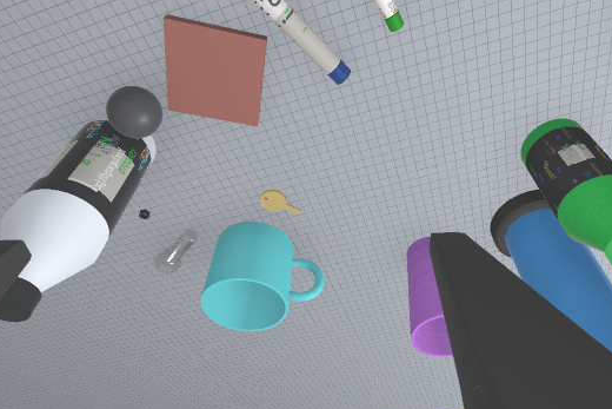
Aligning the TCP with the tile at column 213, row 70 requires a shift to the left.
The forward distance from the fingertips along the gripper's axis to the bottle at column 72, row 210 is 163mm.
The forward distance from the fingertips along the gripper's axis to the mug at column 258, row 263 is 243mm.
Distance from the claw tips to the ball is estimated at 290mm.
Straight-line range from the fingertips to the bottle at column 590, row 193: 307mm.
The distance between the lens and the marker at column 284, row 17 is 310mm.
